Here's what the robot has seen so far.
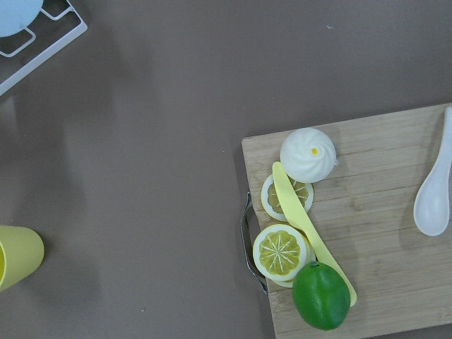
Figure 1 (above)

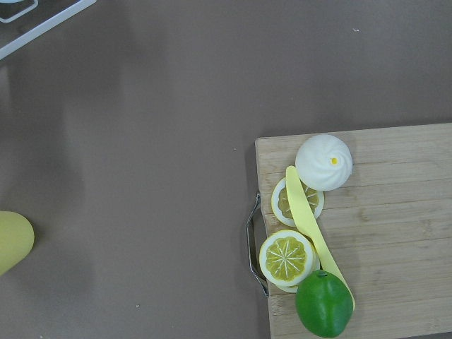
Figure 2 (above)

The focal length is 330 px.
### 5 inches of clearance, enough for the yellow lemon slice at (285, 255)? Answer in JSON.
{"result": true}

